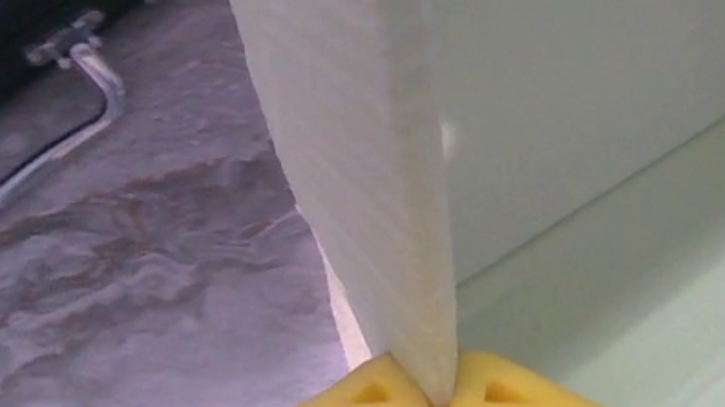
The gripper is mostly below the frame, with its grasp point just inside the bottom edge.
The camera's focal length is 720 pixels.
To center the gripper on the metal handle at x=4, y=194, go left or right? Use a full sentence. Aligning the TCP with the metal handle at x=4, y=194 requires a shift to the left.
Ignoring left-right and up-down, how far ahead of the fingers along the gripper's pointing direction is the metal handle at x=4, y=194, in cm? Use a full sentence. Along the gripper's pointing direction, the metal handle at x=4, y=194 lies ahead of the fingertips by 18.9 cm.
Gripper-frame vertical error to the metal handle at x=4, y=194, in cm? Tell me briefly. Move 8.2 cm down.
